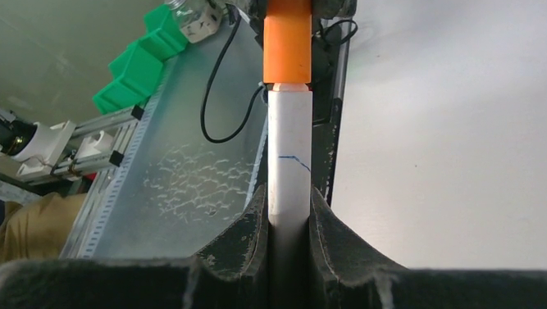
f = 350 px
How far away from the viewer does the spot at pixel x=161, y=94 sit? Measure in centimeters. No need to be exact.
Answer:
roughly 83 cm
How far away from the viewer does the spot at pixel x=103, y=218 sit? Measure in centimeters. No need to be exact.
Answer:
roughly 69 cm
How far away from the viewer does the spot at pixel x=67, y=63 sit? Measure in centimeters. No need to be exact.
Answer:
roughly 169 cm
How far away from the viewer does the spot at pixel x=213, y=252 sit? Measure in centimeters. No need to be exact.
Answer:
roughly 8 cm
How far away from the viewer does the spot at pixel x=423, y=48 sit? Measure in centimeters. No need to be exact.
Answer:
roughly 47 cm
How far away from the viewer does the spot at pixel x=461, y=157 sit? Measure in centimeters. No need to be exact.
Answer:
roughly 37 cm
